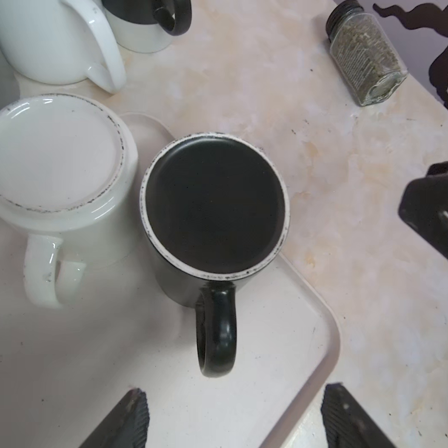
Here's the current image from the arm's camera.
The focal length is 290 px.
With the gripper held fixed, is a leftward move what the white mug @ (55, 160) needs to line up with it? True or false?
False.
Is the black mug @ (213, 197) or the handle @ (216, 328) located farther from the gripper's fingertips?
The black mug.
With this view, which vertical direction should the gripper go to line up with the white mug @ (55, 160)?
Up.
